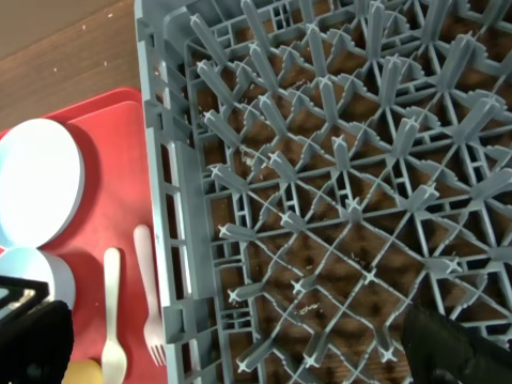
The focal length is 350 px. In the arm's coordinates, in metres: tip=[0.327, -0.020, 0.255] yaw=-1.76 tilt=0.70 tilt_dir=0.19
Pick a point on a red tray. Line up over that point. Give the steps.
Red tray: at (102, 121)
Where the gripper would land: (313, 283)
Offset right in the image ~ -0.277 m
Offset up in the image ~ 0.203 m
Image right, in the arm's axes = (cos(yaw), sin(yaw)) = (cos(-1.76), sin(-1.76)) = (-0.188, -0.982)
Image up, in the arm's axes = (-sin(yaw), cos(yaw)) = (0.982, -0.188)
Move = offset right * image right + offset up * image up = -0.277 * (-0.188, -0.982) + 0.203 * (0.982, -0.188) = (0.251, 0.234) m
Goal = tip + move = (0.327, -0.020) + (0.251, 0.234) = (0.578, 0.214) m
Distance to move = sqrt(0.251**2 + 0.234**2) = 0.343 m
Already lined up (within 0.02 m)? 0.343 >= 0.02, so no
